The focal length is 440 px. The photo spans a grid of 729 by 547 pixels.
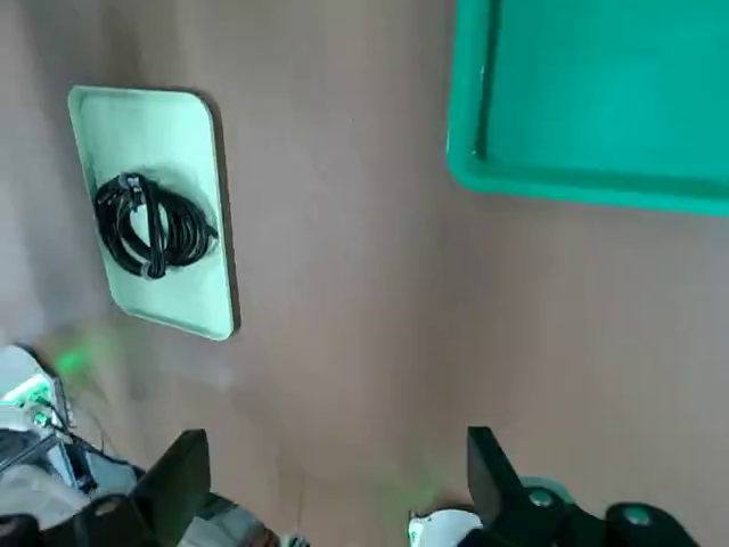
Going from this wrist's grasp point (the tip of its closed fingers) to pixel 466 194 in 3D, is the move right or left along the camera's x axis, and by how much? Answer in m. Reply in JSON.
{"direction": "right", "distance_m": 0.119}

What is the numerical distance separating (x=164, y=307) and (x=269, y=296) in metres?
0.230

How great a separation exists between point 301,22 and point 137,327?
2.027 feet

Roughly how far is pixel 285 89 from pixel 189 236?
260mm

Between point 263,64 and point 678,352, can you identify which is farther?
point 263,64

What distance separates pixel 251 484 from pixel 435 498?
1.286 ft

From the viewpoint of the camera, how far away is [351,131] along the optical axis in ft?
1.668

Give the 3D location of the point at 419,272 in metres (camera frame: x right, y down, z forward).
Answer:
(0.066, -0.003, 0.543)

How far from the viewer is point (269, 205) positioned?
59.4cm

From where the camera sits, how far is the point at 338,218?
559 millimetres

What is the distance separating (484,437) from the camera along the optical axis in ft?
0.422

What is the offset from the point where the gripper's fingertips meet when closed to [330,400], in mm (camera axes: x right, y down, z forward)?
(-46, 141, 534)

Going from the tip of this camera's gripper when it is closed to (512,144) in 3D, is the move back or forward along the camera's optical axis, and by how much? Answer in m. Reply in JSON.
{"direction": "forward", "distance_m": 0.290}

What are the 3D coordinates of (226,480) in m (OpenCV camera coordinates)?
(-0.288, 0.421, 0.901)

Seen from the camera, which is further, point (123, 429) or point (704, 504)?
point (123, 429)

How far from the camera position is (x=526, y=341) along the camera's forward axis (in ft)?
1.709

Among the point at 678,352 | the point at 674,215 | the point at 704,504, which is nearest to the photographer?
the point at 674,215

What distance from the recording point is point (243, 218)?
62.1 centimetres

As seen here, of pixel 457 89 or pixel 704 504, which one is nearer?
pixel 457 89

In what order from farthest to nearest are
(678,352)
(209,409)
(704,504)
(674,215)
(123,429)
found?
(123,429)
(209,409)
(704,504)
(678,352)
(674,215)

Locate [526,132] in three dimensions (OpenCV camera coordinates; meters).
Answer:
(0.160, -0.142, 0.436)

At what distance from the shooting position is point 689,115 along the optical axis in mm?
380

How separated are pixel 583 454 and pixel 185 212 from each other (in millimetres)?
621

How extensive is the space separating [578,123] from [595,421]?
0.345 m

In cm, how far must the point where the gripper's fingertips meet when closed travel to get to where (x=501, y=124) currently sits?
38.2

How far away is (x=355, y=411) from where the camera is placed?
677 mm

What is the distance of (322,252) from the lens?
588 millimetres
